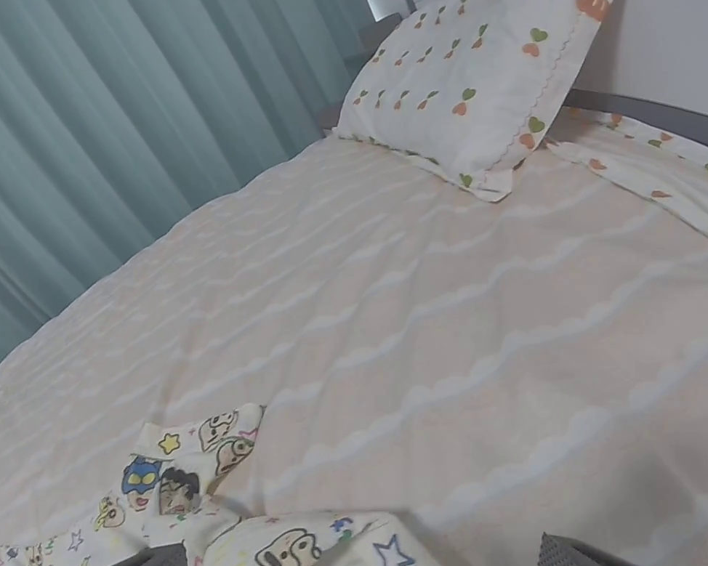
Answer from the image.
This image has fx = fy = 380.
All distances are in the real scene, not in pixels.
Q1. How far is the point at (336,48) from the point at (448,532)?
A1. 1562mm

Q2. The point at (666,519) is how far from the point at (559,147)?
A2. 480mm

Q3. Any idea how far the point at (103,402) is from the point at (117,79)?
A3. 1171mm

